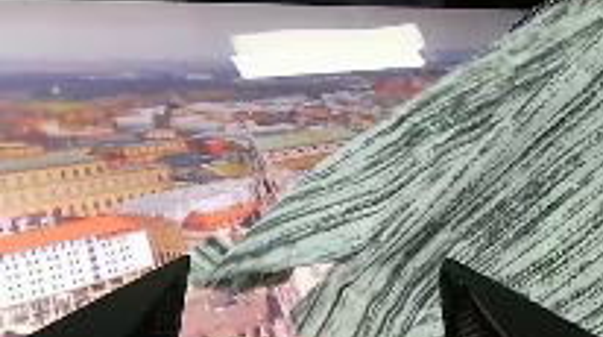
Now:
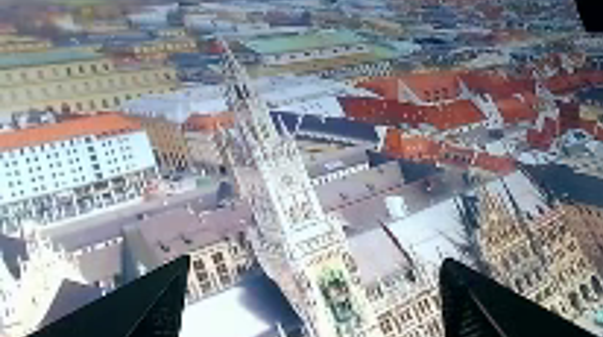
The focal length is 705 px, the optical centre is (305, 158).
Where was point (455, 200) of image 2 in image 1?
hidden
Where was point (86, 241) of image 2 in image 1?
out of view
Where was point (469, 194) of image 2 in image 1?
hidden
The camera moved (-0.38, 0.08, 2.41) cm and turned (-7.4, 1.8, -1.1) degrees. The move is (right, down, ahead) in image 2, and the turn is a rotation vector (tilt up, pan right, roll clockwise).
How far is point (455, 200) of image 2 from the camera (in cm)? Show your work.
Match in image 1: hidden, so can't triangulate
Estimated depth ≈ 70.8 cm
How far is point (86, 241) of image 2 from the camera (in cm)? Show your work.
Match in image 1: out of view, so can't triangulate
Estimated depth ≈ 54.6 cm
